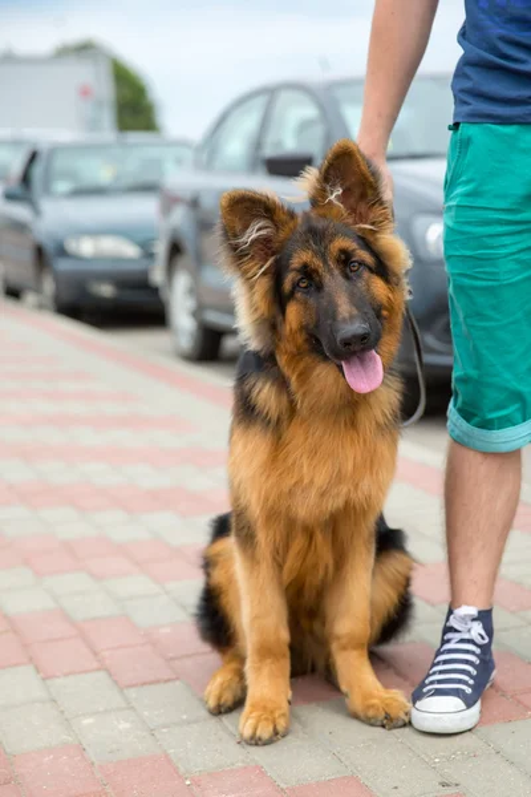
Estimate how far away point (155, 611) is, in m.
4.340
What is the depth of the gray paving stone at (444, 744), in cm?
319.1
